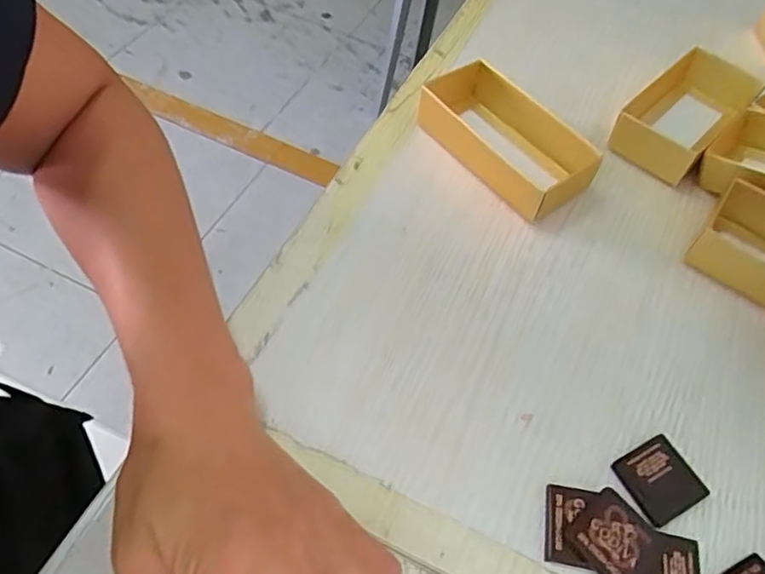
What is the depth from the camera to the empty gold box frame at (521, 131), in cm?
41.2
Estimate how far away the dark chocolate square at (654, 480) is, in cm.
30.2
